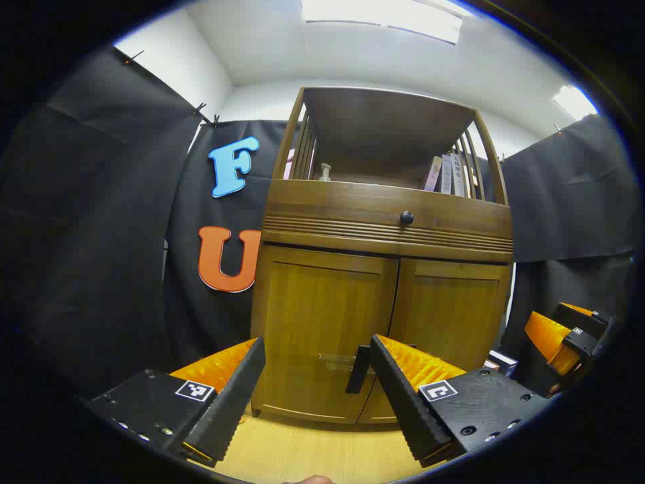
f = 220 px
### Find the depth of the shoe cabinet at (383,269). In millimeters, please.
Around 380 millimetres

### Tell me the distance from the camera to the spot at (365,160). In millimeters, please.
Around 792 millimetres

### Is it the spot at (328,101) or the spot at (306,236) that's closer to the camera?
The spot at (306,236)

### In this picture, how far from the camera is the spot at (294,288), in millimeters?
Around 384 millimetres

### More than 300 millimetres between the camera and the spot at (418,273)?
Yes

